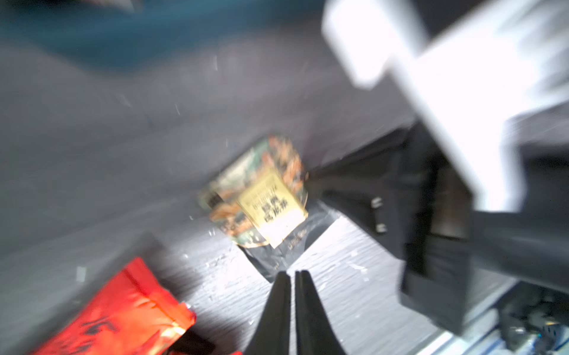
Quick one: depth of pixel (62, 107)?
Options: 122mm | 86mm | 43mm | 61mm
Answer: 122mm
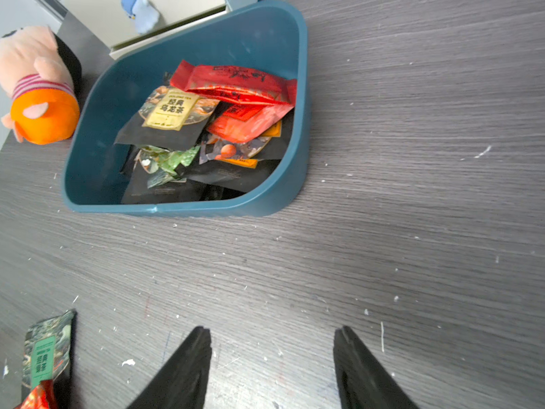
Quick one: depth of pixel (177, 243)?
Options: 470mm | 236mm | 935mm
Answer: 236mm
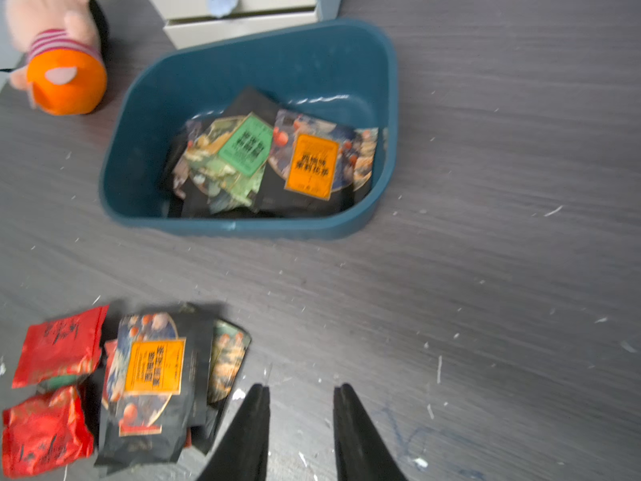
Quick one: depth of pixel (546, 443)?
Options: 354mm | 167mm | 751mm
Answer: 167mm
